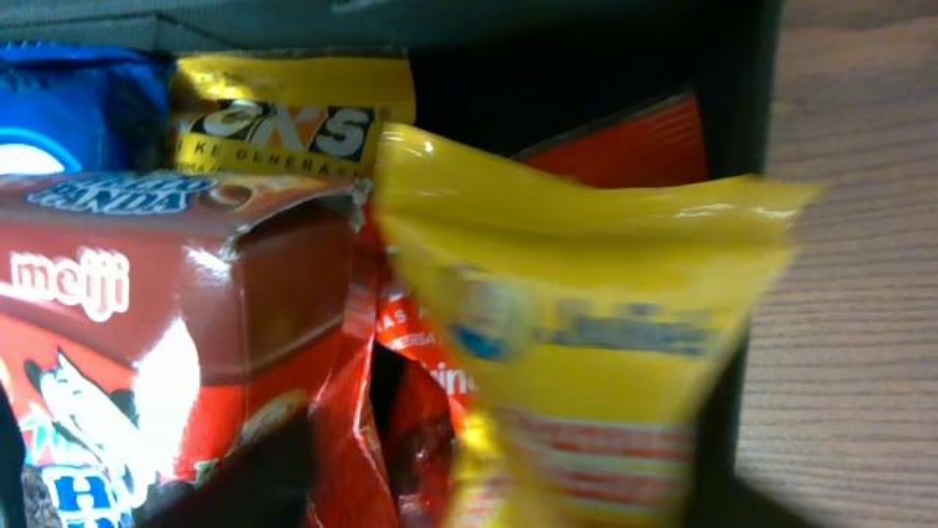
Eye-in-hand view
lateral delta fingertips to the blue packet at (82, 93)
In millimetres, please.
95mm to the left, roughly.
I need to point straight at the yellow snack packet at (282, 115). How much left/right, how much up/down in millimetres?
Jog 54mm to the left and 53mm up.
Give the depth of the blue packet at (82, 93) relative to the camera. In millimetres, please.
Depth: 117mm.
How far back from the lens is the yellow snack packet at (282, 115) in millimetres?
138mm or so.
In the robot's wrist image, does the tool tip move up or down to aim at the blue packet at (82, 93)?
Shift up, then it points at the blue packet at (82, 93).
